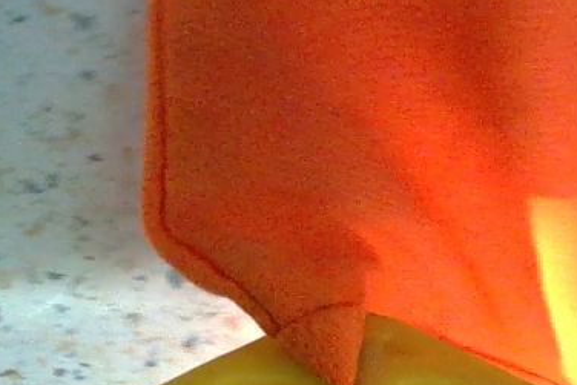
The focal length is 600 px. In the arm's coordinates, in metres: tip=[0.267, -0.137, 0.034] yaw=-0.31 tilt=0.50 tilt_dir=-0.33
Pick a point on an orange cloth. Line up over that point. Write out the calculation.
Orange cloth: at (491, 20)
Going straight down, the gripper lands at: (291, 266)
Gap right in the image: about 0.037 m
Gap up in the image: about 0.043 m
Image right, in the arm's axes = (cos(yaw), sin(yaw)) = (cos(-0.31), sin(-0.31)) = (0.952, -0.305)
Image up, in the arm's axes = (-sin(yaw), cos(yaw)) = (0.305, 0.952)
Move = gap right * image right + gap up * image up = 0.037 * (0.952, -0.305) + 0.043 * (0.305, 0.952) = (0.048, 0.030) m
New position = tip + move = (0.267, -0.137) + (0.048, 0.030) = (0.315, -0.107) m
Distance to move = sqrt(0.048^2 + 0.030^2) = 0.057 m
Lined up before moving (within 0.02 m)? 0.057 >= 0.02, so no
